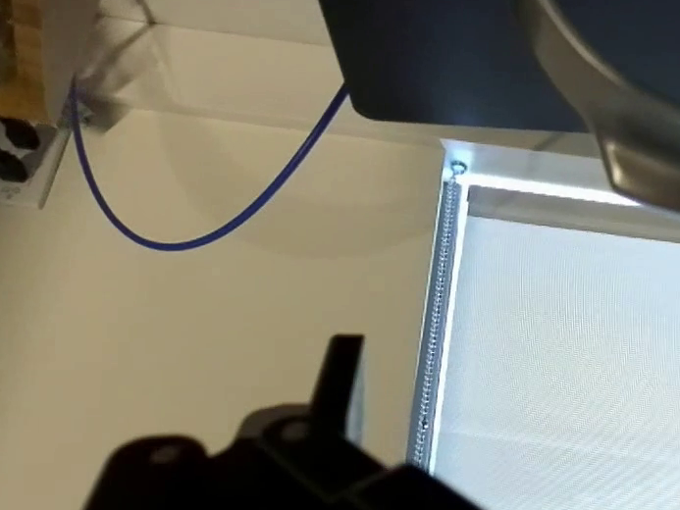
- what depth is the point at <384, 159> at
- Approx. 78 centimetres
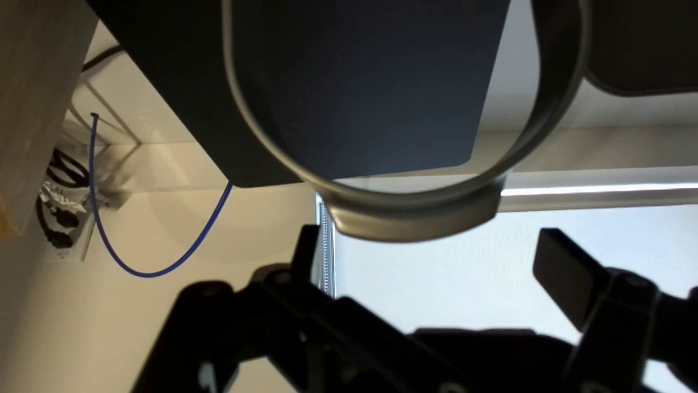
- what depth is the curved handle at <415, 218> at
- Approx. 14 centimetres
